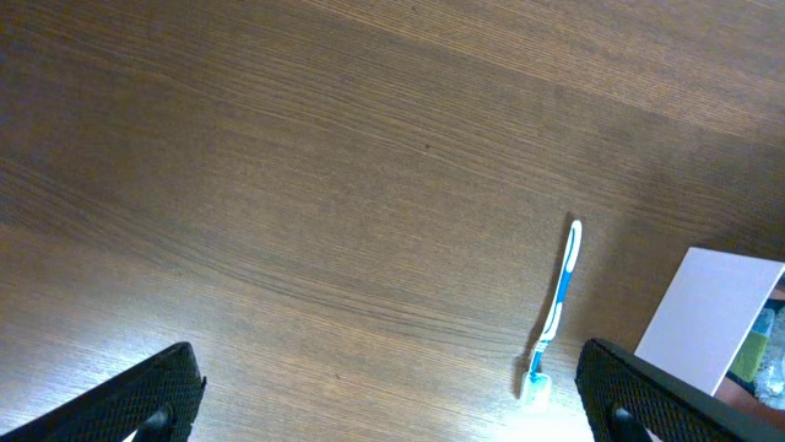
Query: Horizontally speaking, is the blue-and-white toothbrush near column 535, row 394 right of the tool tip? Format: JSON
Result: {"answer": true}
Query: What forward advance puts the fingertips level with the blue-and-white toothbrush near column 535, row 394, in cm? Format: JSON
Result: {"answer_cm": 20.3}
